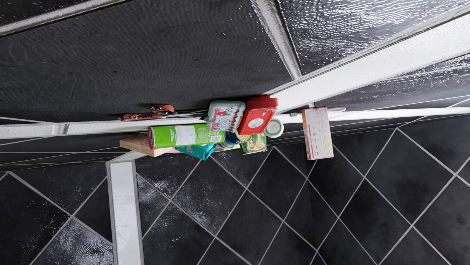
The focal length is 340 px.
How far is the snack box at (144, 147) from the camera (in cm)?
109.8
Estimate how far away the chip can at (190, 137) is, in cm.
106.0
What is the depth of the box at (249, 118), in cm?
82.0
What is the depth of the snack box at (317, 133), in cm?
102.9
